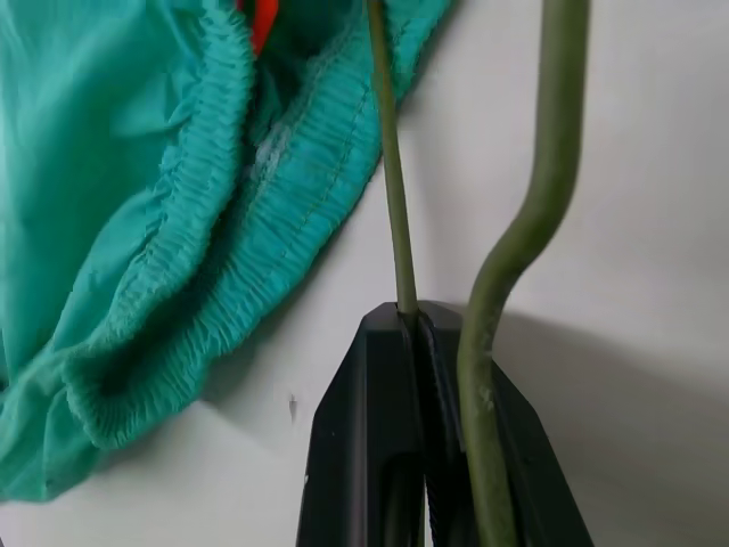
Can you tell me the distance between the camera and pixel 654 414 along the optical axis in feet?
0.258

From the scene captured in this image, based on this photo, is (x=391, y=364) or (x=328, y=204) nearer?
(x=391, y=364)

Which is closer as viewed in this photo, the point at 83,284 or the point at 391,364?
the point at 391,364

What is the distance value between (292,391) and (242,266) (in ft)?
0.110

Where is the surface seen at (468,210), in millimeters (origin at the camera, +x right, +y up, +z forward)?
(22, 13, 91)

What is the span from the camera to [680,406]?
0.077 meters

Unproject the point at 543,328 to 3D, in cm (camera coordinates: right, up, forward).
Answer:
(3.5, -1.0, 8.6)

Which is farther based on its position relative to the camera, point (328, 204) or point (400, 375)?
point (328, 204)

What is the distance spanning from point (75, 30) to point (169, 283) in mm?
79

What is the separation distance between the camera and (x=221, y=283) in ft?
0.346

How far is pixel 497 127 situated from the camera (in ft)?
0.287

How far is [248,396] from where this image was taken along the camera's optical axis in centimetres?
12.0

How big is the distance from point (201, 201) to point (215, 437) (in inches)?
2.73

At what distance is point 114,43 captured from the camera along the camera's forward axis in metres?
0.111

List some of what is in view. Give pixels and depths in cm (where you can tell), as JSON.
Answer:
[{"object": "shorts", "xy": [171, 229], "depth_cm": 10.2}, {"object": "wire hanger", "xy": [390, 171]}, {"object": "orange drawstring", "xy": [259, 22], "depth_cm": 9.4}]

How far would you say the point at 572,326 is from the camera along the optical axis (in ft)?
0.276

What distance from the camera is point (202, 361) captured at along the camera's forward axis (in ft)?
0.351
